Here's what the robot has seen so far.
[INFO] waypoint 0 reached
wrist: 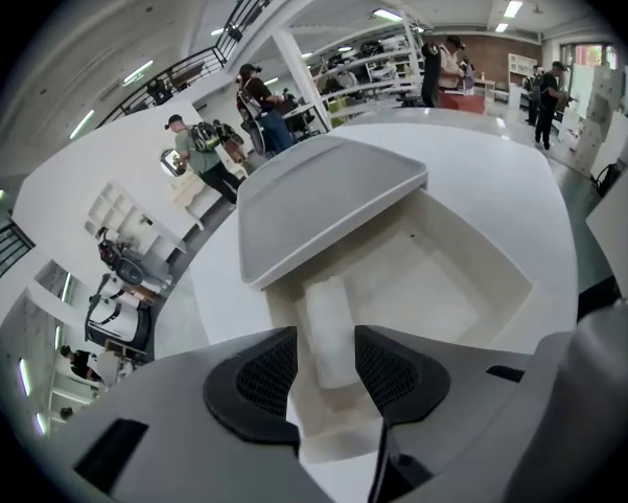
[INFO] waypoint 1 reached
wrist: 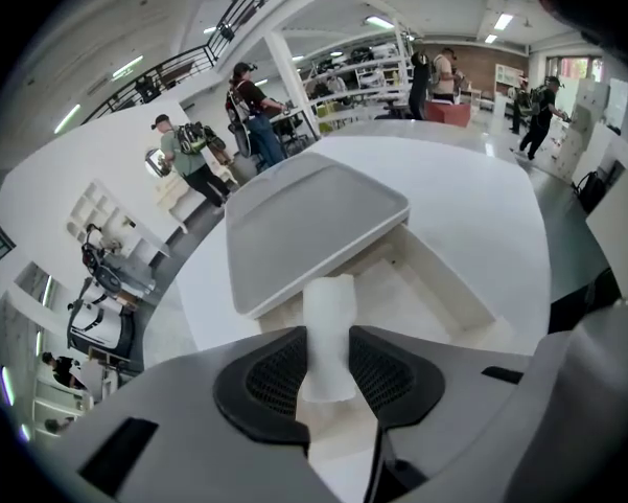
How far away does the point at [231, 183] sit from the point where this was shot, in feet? 9.4 feet.
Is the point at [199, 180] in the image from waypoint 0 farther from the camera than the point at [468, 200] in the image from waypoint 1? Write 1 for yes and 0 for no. 1
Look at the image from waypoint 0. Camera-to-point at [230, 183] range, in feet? 6.8 feet.
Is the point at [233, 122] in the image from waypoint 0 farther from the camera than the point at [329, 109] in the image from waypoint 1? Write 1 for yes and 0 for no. 1
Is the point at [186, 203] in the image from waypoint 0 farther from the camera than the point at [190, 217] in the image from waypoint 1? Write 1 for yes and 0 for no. 0
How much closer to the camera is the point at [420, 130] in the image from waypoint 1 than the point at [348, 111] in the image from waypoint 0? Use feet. 6.1 feet.
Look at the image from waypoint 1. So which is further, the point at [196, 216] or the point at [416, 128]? The point at [196, 216].
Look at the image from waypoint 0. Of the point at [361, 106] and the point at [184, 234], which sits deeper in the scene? The point at [184, 234].
